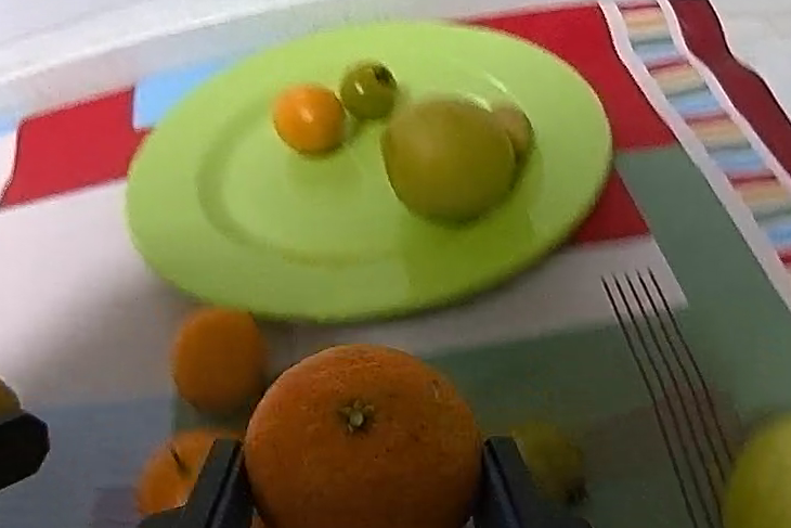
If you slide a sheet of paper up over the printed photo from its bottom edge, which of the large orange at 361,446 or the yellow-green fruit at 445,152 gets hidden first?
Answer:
the large orange
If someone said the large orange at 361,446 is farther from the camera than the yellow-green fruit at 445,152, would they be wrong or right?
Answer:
wrong
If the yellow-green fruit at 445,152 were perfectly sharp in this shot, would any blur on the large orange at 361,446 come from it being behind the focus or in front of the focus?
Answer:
in front of the focus
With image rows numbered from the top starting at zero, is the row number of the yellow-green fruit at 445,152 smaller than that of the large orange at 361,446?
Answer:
yes
